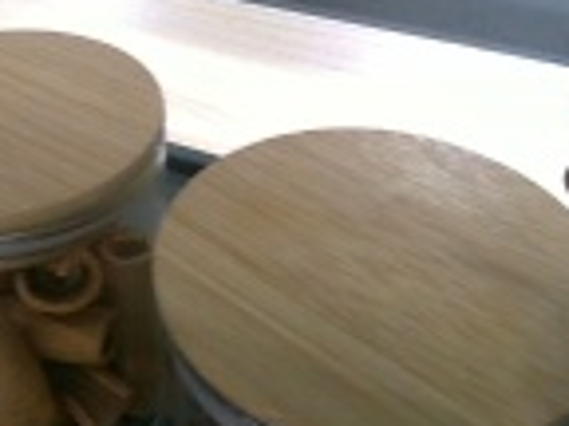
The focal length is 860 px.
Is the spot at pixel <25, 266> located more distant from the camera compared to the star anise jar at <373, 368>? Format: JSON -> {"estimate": true}
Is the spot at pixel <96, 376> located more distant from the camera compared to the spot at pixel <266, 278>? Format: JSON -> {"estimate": true}
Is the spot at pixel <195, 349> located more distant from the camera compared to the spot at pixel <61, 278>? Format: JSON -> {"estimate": false}
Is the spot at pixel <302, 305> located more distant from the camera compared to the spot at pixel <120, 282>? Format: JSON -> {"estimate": false}
